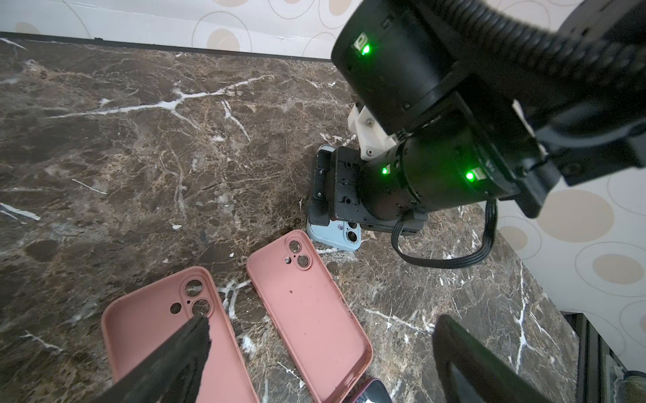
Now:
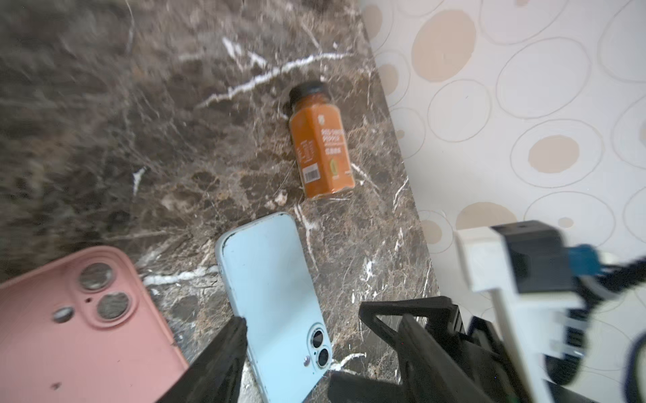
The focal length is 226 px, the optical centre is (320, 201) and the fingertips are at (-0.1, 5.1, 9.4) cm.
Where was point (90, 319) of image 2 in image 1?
[297, 265]
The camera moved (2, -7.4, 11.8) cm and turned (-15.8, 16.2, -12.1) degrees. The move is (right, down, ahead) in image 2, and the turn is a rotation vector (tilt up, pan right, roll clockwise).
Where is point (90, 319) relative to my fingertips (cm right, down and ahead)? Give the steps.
Same point in image 1: (297, 265)
Lens distortion: small
Corrected for the turn = (297, 265) rotated by (15.8, -16.2, 12.1) degrees = (224, 190)
Shift in x = 224 - 90 = 134 px
Pixels from centre = 224 - 320 = -96 px
Depth = (focal length × move right - pixels from centre × move ahead) / shift = (226 × 2 - (-96) × 11.8) / 134 = (452 - (-1132.8)) / 134 = 1584.8 / 134 = 11.8 cm
Right of the camera ≈ -12.0 cm
Down from the camera ≈ 5.8 cm
From the fingertips = (right, down, depth) - fingertips = (-12.0, 5.8, 11.8) - (-0.1, 5.1, 9.4) = (-11.9, 0.7, 2.4) cm
Is that point where the fingertips would close? no
